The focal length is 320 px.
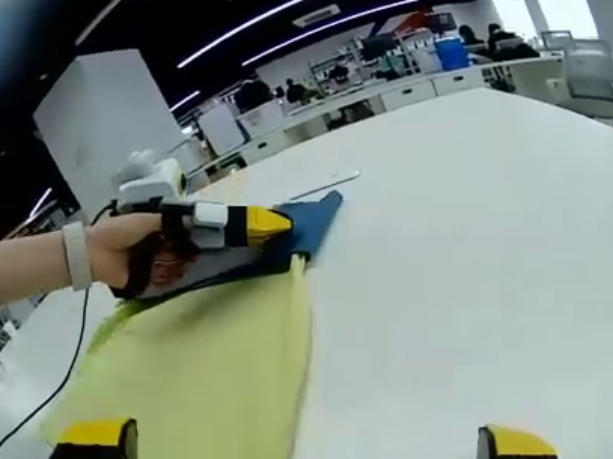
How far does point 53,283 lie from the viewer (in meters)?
0.239

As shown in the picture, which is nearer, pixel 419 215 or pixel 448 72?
pixel 419 215

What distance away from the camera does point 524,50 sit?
1770 millimetres

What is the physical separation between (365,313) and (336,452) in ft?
0.324

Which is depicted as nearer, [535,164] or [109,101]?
[535,164]

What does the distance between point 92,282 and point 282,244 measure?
0.206m

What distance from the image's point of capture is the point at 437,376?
0.136 metres

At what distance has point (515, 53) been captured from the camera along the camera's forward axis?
71.91 inches

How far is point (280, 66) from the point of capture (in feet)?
18.349

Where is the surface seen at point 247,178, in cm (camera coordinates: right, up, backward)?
(-16.5, 14.8, -88.4)

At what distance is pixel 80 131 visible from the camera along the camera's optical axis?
2.503 meters

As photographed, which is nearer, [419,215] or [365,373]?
[365,373]

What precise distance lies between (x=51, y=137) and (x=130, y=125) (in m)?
1.006

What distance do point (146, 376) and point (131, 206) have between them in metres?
0.167

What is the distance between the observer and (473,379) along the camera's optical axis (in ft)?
0.408

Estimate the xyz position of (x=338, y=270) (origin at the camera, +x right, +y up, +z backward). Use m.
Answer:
(0.028, -0.035, -0.275)

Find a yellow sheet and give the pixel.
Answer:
(210, 375)

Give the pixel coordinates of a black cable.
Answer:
[67,378]

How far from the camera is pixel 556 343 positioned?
4.47 inches

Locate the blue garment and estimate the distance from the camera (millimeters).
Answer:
[312,214], 397 millimeters
